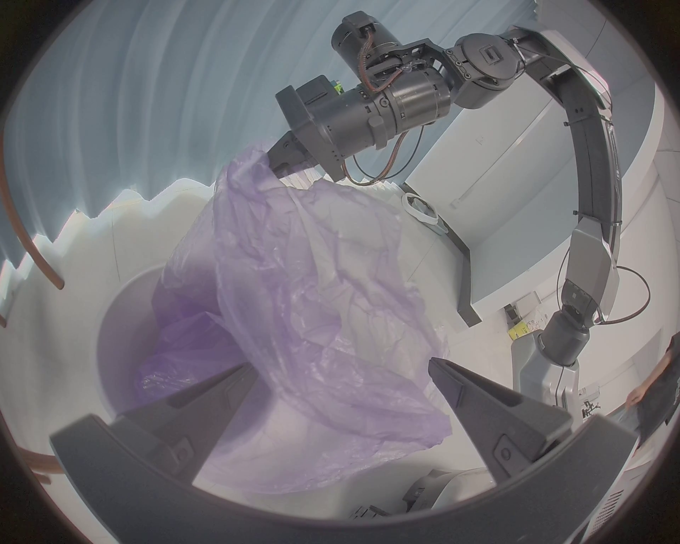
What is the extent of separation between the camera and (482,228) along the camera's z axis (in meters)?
1.63

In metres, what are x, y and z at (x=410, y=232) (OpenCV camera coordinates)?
(0.527, -0.300, 1.292)

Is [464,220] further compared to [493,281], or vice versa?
[464,220]

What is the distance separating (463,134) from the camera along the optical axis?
4.382ft

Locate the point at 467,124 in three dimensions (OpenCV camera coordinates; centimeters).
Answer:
(126.5, -145.9, 125.9)

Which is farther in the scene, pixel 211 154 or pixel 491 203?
pixel 491 203

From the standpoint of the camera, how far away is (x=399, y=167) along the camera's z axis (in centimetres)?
150.8

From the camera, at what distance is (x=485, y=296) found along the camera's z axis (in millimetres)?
856

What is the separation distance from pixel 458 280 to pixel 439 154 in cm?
132.4

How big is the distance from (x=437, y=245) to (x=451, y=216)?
0.61m

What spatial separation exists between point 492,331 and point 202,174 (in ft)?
6.59

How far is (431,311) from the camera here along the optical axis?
0.85m

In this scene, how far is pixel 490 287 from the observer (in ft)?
2.91

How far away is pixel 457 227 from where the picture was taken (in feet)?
5.84

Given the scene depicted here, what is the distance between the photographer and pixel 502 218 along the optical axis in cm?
145.4

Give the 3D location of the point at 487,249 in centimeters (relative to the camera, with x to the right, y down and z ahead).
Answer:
(133.3, -20.6, 137.0)

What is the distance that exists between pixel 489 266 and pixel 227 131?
164.6 centimetres

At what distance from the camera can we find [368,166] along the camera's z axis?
1181 millimetres

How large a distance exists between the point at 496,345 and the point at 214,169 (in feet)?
6.51

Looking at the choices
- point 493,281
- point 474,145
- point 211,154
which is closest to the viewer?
point 211,154

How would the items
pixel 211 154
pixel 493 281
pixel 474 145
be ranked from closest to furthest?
pixel 211 154 < pixel 493 281 < pixel 474 145

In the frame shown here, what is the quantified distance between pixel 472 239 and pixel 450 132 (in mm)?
1162
